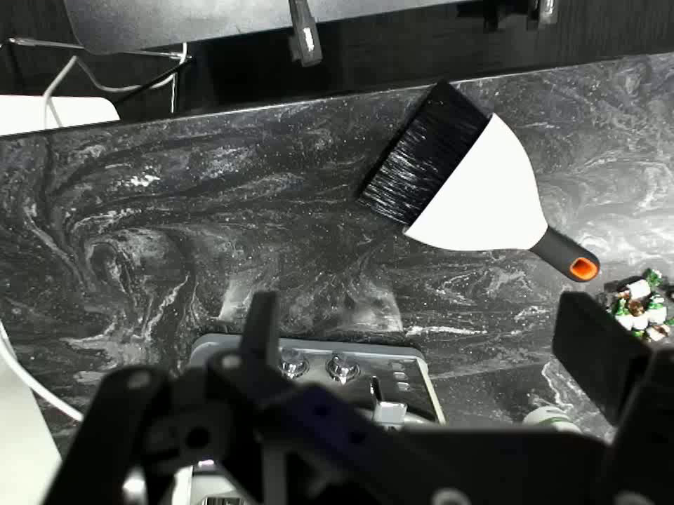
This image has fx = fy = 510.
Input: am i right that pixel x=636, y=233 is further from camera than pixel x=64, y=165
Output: Yep
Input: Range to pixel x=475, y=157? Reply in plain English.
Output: The camera sees pixel x=475, y=157 at a depth of 52.0 centimeters.
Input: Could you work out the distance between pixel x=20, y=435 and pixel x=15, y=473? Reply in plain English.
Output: A straight line from pixel x=20, y=435 to pixel x=15, y=473 would be 7.6 centimeters long.
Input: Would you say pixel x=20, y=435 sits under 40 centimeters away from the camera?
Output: Nope
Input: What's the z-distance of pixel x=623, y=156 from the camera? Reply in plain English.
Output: In camera coordinates, pixel x=623, y=156 has a depth of 55.7 centimeters.
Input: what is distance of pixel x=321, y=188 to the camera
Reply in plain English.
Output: Pixel x=321, y=188 appears at a camera distance of 53.1 centimeters.
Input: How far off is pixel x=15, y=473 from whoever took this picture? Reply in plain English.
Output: The distance between the lens and pixel x=15, y=473 is 80.1 centimeters.
